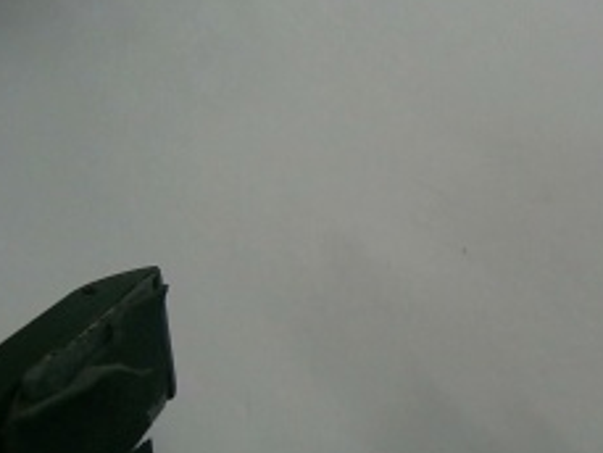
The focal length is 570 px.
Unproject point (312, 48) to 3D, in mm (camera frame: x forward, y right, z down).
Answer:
(269, 6, -81)

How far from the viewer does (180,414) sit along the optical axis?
7.29 inches

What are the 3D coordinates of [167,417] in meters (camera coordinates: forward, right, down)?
(0.186, -0.041, 0.060)

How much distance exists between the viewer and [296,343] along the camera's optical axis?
19.0cm

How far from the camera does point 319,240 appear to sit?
210 millimetres

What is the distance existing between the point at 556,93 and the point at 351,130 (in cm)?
8.6

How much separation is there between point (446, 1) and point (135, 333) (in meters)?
0.241

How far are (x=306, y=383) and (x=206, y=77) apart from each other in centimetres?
15.4

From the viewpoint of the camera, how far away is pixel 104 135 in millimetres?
264

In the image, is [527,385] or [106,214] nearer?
[527,385]

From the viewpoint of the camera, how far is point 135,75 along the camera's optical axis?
282 millimetres

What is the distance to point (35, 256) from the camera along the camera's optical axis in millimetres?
234

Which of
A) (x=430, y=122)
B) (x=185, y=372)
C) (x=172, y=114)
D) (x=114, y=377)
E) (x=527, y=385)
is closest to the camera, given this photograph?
(x=114, y=377)

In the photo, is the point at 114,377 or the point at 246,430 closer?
the point at 114,377

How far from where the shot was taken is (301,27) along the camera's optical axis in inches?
11.00

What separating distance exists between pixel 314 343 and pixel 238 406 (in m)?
0.031

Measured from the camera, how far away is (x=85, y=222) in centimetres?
23.8

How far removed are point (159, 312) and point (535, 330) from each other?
0.129 meters

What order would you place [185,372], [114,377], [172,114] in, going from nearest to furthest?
[114,377] < [185,372] < [172,114]

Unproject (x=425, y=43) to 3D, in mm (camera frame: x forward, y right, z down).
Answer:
(257, 56, -82)

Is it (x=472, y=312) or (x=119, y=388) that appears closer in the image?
(x=119, y=388)

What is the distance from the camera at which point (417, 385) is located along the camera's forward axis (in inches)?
6.80

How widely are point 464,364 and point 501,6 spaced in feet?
0.579
